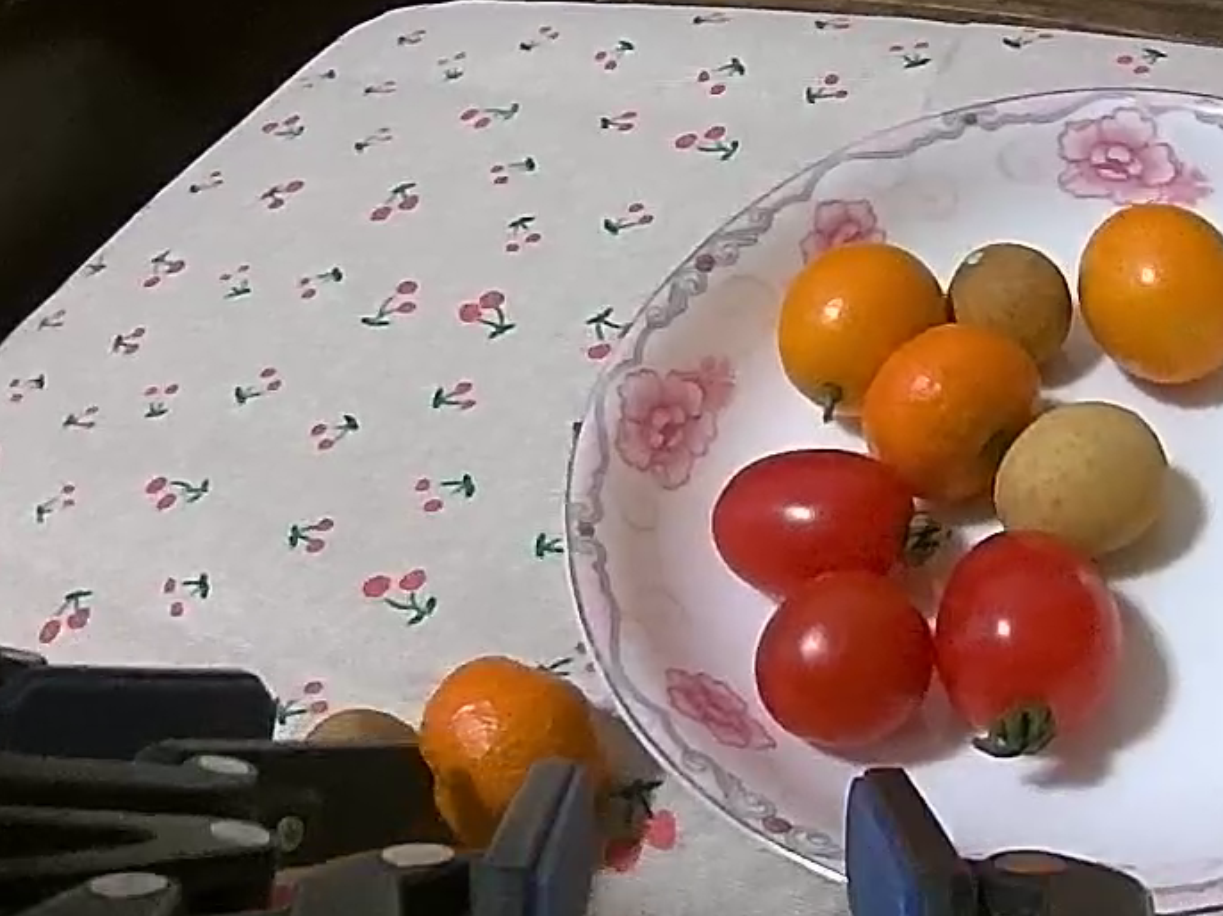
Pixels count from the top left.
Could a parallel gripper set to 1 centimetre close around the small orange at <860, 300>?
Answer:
No
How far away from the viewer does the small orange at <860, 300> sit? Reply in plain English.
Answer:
The depth is 25.1 centimetres.
